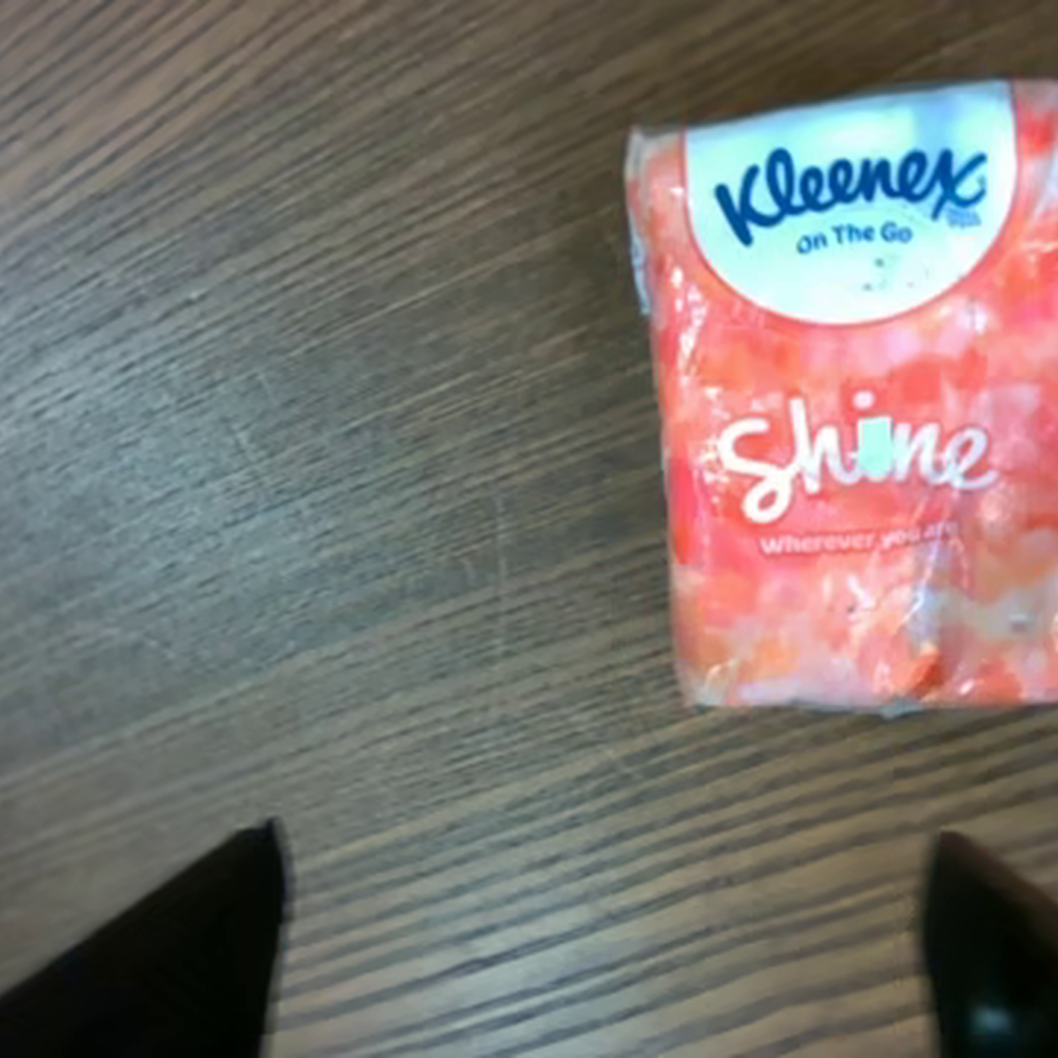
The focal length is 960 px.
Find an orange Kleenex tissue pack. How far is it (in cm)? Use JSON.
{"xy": [877, 230], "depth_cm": 10.7}
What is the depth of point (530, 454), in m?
0.15
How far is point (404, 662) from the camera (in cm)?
16.2
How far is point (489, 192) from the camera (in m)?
0.14
